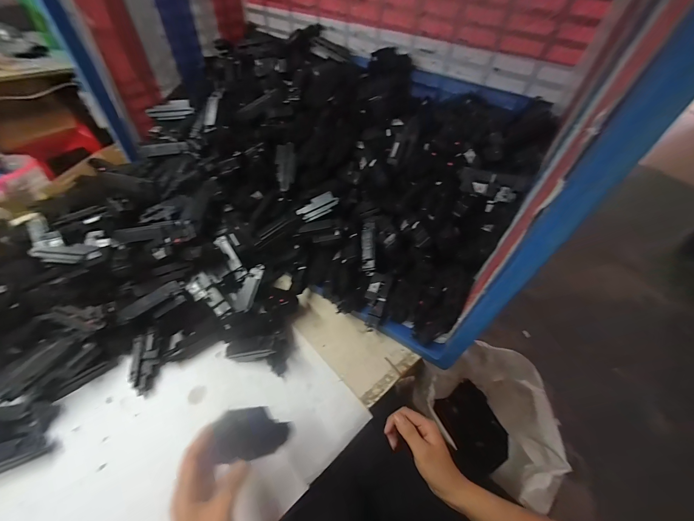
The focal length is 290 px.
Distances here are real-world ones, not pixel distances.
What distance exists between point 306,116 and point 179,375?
20.10 inches

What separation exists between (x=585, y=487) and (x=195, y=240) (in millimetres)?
1394

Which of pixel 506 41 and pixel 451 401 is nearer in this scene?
pixel 506 41

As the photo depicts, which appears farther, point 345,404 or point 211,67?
point 211,67

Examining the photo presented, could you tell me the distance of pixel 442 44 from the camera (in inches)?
21.48

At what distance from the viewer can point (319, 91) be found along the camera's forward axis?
1.884 ft

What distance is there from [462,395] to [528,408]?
0.438 m

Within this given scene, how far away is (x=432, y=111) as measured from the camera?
543 millimetres

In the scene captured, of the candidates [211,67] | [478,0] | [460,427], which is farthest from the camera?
[460,427]

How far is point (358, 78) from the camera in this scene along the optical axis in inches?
23.54

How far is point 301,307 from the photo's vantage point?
53.7cm

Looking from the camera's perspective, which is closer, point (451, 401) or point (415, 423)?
point (415, 423)

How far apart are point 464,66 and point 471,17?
0.233ft

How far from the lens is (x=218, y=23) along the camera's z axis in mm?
695

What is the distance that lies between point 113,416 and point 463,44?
835 mm

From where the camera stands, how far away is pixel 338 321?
52.4 cm

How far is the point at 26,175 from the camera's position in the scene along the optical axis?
2.869 feet

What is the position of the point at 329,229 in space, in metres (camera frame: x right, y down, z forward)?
(-0.030, -0.054, 0.514)

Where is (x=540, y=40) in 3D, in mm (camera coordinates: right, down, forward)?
(303, -343, 456)

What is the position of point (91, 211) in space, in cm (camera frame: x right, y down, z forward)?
(-48.2, -9.2, 55.2)

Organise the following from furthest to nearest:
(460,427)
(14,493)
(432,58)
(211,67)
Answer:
1. (460,427)
2. (211,67)
3. (432,58)
4. (14,493)

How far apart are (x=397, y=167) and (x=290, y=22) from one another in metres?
0.476

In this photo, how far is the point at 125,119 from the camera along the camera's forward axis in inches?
24.45
